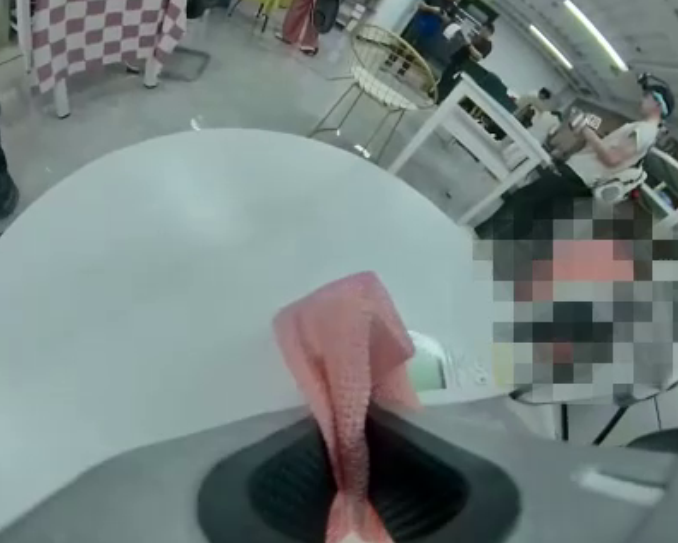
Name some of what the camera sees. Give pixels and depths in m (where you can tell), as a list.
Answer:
- pink cloth [348,377]: 0.094 m
- remote [432,360]

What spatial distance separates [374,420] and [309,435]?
0.078 ft

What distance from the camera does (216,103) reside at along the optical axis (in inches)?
49.81

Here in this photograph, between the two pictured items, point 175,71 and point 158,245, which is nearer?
point 158,245

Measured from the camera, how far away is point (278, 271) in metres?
0.163

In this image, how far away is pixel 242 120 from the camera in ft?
4.237

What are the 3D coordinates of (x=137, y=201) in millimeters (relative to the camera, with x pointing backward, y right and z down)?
(-135, -124, -43)

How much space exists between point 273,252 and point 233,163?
0.272 ft

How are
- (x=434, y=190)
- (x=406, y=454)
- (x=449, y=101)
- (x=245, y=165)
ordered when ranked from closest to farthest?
(x=406, y=454) < (x=245, y=165) < (x=449, y=101) < (x=434, y=190)

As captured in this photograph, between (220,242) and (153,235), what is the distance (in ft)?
0.130

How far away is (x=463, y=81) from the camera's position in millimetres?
931

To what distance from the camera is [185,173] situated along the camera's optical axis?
0.526 feet

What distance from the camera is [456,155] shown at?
2.596 m

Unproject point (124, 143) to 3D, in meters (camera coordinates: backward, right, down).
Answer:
(-0.881, -0.938, -0.558)

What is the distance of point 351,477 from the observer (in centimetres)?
8.6

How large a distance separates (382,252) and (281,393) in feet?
0.461

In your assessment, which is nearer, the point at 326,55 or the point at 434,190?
the point at 434,190

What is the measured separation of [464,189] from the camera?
7.204 feet
